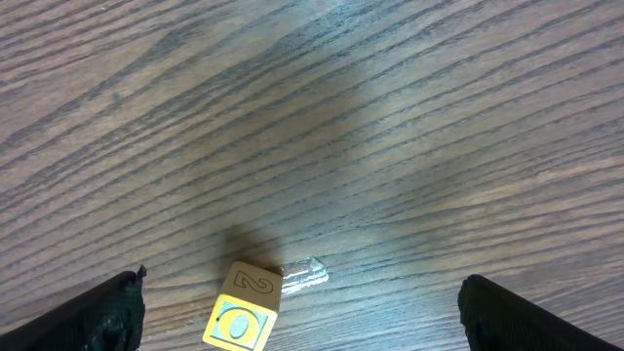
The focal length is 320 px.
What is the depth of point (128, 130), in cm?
15.6
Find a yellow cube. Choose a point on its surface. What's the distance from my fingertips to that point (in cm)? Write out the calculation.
Where the fingertips would meet: pixel (308, 290), depth ≈ 9.5 cm
Yellow cube: pixel (244, 316), depth ≈ 15.0 cm
Forward = object depth − fingertip depth = 15.0 − 9.5 = 5.5 cm
Right of the fingertips ≈ -3.1 cm
Down from the fingertips ≈ 3.3 cm
Straight-line distance = √(forward² + right² + down²) = √(5.5² + (-3.1)² + 3.3²) = 7.1 cm
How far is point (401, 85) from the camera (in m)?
0.15
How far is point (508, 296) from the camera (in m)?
0.08
